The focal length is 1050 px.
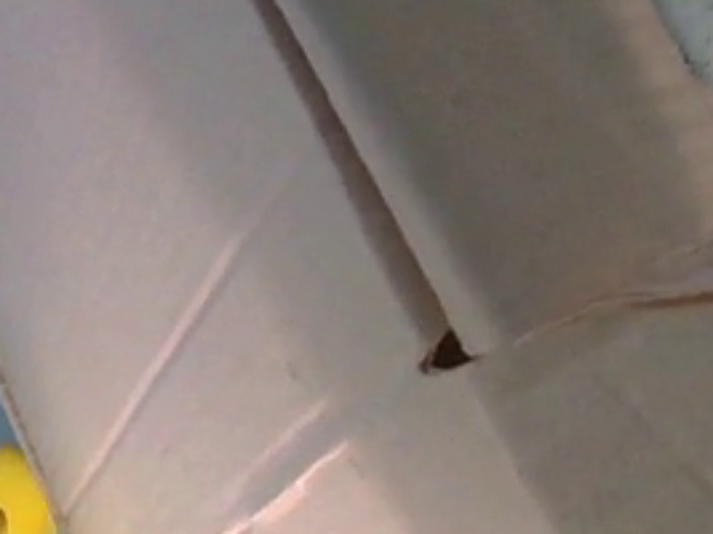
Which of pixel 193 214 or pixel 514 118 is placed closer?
pixel 514 118

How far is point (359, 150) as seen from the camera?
95 millimetres

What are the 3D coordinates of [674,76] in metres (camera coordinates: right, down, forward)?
(0.033, -0.020, 0.114)

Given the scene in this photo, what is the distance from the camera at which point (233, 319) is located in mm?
119

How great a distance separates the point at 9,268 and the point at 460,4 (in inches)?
4.50

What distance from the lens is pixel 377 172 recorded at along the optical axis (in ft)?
0.305

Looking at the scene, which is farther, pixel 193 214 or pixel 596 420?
pixel 193 214

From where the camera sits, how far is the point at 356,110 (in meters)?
0.095

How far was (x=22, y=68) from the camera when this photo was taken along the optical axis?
15.9 cm

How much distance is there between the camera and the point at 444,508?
0.095 metres

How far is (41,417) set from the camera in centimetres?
19.9

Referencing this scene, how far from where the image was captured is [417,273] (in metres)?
0.093

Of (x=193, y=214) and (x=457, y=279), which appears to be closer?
(x=457, y=279)

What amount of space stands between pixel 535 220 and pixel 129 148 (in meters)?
0.058

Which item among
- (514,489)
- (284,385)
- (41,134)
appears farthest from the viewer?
(41,134)

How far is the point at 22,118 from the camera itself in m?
0.164

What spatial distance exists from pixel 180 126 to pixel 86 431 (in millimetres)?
76

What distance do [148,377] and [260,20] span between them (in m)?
0.062

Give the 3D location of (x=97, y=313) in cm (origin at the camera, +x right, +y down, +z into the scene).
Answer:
(-3.9, 0.7, 15.6)

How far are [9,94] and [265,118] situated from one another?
0.259 ft

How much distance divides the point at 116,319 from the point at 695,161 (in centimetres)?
8.1

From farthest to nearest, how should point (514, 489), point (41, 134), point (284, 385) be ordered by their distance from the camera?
point (41, 134)
point (284, 385)
point (514, 489)

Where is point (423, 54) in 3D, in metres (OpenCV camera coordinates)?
(0.006, -0.019, 0.100)
